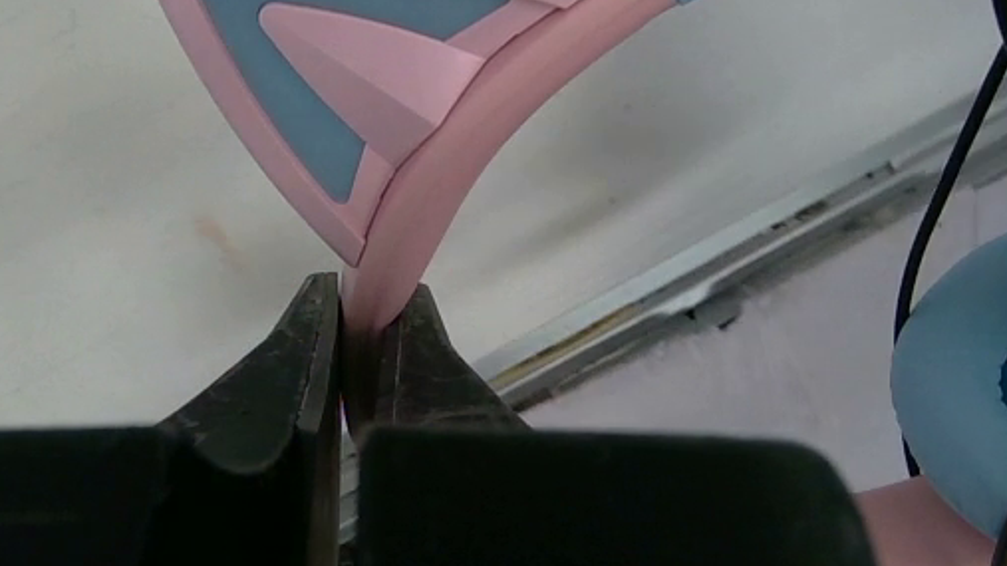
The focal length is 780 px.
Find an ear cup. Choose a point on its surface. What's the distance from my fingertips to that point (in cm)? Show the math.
Where the fingertips would meet: pixel (374, 300), depth ~ 14.9 cm
Ear cup: pixel (970, 384), depth ~ 17.0 cm
Ahead = object depth - fingertip depth = 17.0 - 14.9 = 2.1 cm
Right of the fingertips ~ 13.0 cm
Down from the fingertips ~ 2.1 cm
Straight-line distance = sqrt(ahead**2 + right**2 + down**2) = sqrt(2.1**2 + 13.0**2 + 2.1**2) = 13.3 cm
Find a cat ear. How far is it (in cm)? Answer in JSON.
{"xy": [334, 36], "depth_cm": 9.4}
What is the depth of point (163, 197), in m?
0.279
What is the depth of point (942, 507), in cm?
18.7
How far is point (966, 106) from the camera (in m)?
0.320
